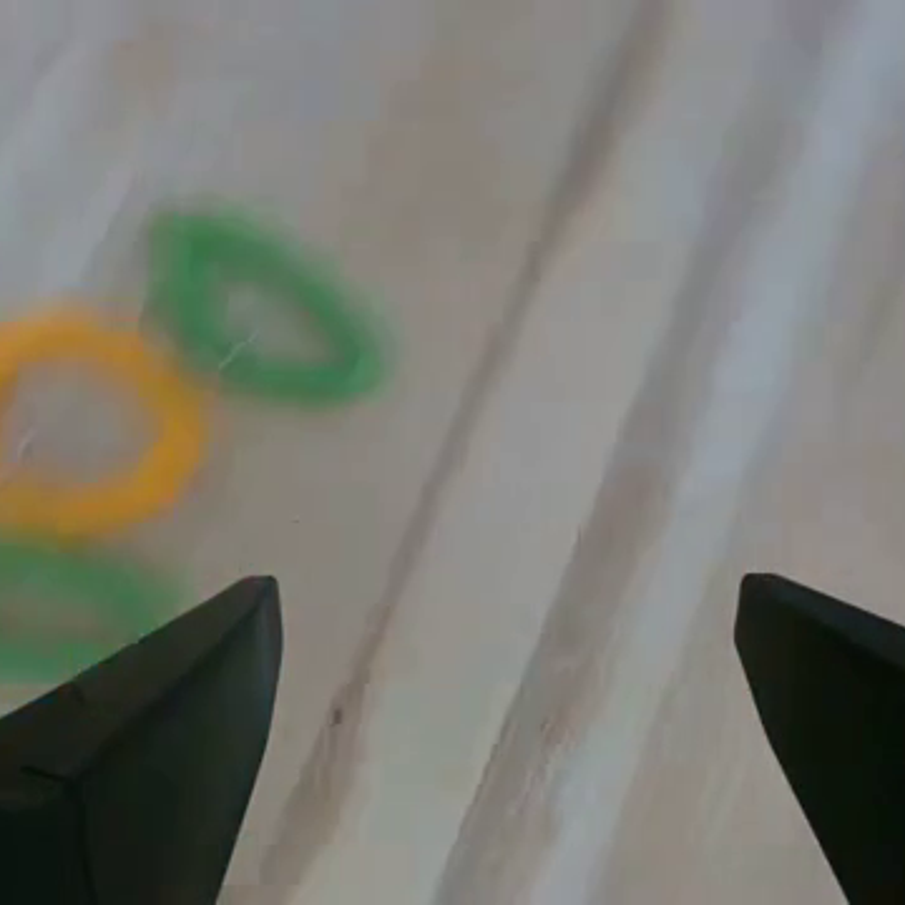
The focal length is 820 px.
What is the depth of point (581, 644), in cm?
22.1
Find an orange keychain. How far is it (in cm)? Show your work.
Pixel: (13, 499)
Edges: (67, 310), (67, 536)
Span in pixels = 536 − 310 = 226 px
Physical span ≈ 4.8 cm
Distance = focal length × physical span / span in pixels = 820 × 4.8 / 226 = 17.4 cm
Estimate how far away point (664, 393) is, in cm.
23.2
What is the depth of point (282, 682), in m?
0.189
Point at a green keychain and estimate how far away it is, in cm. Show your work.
Pixel: (214, 252)
Edges: (152, 252), (378, 384)
Span in pixels = √((378 − 152)² + (384 − 252)²) = 262 px
Physical span ≈ 5.9 cm
Distance = focal length × physical span / span in pixels = 820 × 5.9 / 262 = 18.5 cm
